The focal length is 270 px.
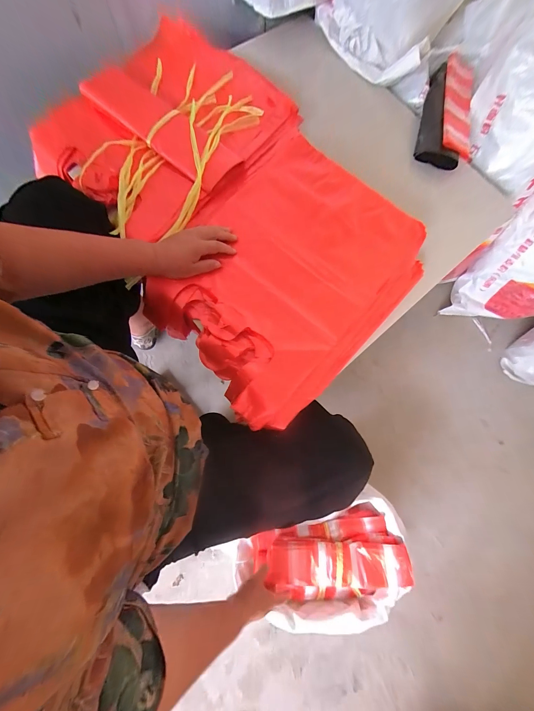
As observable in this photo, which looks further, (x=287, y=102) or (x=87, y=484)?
(x=287, y=102)

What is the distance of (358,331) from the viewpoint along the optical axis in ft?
1.71

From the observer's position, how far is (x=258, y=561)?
609 mm

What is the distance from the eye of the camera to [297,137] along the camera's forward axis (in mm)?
605

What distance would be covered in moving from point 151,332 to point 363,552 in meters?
0.84

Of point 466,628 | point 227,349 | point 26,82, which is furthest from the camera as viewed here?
point 466,628

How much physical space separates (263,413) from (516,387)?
1081 mm

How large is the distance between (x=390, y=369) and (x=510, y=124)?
0.71 meters

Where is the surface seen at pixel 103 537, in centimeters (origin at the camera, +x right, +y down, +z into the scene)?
(-12.7, 14.2, 20.8)

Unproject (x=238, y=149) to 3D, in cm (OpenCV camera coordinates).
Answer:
(-6.3, -46.2, 59.9)

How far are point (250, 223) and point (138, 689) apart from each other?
2.161ft

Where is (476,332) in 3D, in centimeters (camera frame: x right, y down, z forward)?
(81.3, -9.1, 103.8)

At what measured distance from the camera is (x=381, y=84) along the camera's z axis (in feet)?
2.34

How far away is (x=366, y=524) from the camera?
0.65m

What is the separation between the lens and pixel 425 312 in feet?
3.39

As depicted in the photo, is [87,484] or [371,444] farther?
[371,444]

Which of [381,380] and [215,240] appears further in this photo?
[381,380]

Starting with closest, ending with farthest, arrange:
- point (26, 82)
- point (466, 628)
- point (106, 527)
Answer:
point (106, 527) < point (26, 82) < point (466, 628)

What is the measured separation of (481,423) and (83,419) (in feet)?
4.20

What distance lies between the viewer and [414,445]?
955 millimetres

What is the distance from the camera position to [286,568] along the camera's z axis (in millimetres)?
606

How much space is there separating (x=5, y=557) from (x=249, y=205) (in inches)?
23.73

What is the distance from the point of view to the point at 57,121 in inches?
25.94
